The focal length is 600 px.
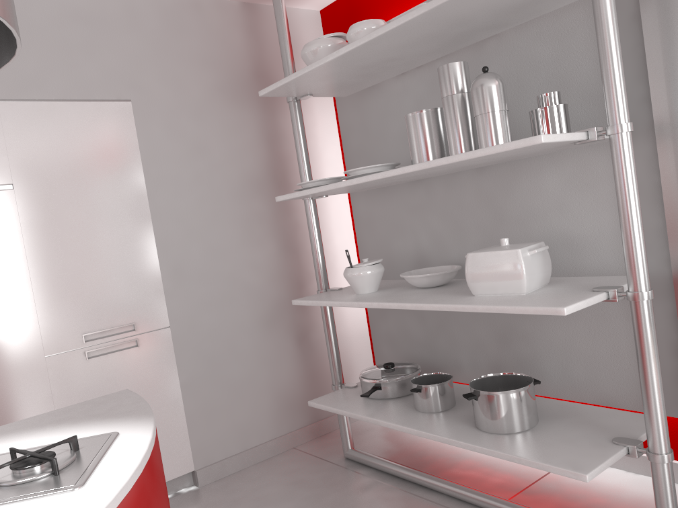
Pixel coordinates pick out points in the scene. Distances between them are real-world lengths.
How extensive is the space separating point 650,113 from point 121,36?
244 cm

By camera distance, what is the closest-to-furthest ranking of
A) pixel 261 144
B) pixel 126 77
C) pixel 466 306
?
pixel 466 306 → pixel 126 77 → pixel 261 144

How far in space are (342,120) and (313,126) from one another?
441 millimetres

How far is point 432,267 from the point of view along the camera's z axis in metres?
2.76

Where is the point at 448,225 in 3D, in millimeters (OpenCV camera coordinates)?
(519, -135, 2814)

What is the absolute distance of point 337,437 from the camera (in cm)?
354

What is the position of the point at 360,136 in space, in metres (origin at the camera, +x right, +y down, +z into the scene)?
(0.11, -0.63, 3.21)

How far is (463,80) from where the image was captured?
2.09 m

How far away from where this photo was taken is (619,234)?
2178mm

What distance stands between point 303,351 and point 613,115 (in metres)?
2.30

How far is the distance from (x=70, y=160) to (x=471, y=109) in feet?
6.19

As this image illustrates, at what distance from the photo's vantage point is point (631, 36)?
2.04 meters

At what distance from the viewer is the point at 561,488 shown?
2542 millimetres

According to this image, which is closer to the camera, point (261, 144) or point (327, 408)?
point (327, 408)

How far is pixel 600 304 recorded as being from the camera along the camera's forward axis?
228 cm

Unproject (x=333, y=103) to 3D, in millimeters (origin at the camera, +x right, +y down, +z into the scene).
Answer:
(-32, -964, 3808)

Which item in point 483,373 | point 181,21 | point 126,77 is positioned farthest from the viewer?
point 181,21

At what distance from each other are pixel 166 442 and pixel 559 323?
200cm

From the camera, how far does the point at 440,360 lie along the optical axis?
9.84 ft

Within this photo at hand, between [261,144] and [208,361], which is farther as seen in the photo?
[261,144]

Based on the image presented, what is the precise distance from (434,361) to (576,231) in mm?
1054

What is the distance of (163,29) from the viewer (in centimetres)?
314

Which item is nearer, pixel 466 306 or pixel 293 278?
pixel 466 306
